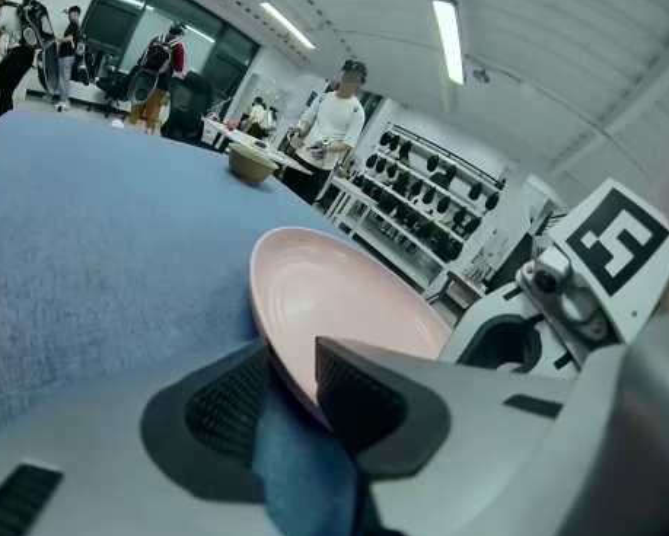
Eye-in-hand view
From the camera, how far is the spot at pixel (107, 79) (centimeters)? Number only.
146.1
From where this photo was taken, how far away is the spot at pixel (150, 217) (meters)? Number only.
0.156
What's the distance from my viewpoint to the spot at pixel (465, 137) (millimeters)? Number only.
5270
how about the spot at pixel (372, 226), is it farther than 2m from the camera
yes
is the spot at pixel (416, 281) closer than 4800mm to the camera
yes
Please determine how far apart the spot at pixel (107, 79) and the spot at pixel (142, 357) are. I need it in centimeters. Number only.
468.7
